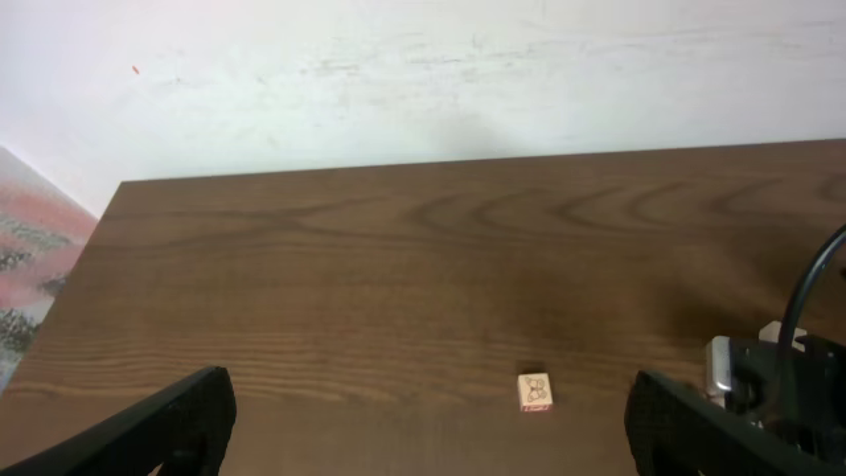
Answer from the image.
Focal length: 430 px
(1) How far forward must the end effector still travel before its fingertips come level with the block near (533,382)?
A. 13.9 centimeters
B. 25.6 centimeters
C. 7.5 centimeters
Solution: B.
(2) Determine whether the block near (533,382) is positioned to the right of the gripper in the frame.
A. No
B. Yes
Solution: B.
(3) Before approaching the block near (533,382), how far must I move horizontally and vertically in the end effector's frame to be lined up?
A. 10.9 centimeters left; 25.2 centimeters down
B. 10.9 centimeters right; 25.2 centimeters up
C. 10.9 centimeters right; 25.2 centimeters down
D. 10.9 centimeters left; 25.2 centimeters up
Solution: C.
